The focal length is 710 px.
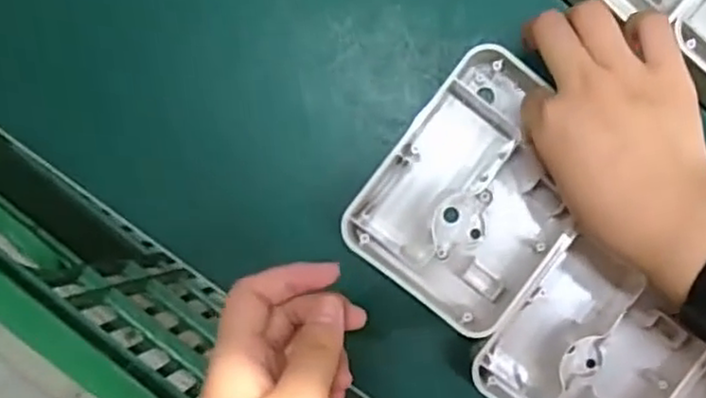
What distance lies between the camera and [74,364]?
1.145ft

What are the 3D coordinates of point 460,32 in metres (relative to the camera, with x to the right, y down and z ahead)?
(0.060, -0.091, 0.395)

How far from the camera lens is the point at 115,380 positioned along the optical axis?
1.158ft

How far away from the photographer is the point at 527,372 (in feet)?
1.274

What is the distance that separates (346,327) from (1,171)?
12.01 inches

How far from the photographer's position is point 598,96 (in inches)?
11.89

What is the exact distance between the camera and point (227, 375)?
28.1 cm

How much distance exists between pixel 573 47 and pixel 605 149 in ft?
0.164

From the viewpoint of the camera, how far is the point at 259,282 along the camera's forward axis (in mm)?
311

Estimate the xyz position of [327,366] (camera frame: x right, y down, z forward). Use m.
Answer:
(-0.009, 0.067, 0.285)

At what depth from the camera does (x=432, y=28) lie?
397 millimetres

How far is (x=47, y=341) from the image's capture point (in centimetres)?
34.9

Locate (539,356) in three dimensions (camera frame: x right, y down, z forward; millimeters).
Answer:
(105, 89, 386)

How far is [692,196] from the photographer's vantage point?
27.7cm
